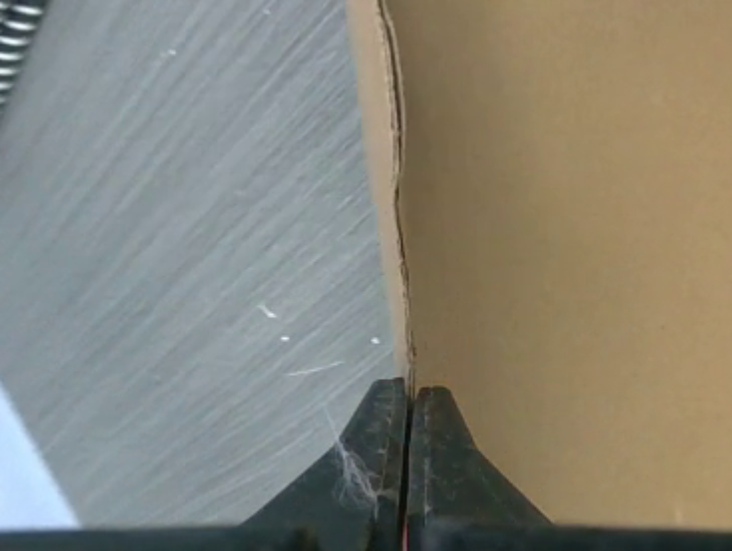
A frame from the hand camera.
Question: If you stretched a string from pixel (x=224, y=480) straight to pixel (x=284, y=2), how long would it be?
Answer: I get 26.4 cm.

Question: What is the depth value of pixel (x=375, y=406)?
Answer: Its depth is about 12.7 cm.

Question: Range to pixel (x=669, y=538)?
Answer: 3.3 cm, roughly.

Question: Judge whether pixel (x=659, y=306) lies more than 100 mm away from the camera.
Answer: yes

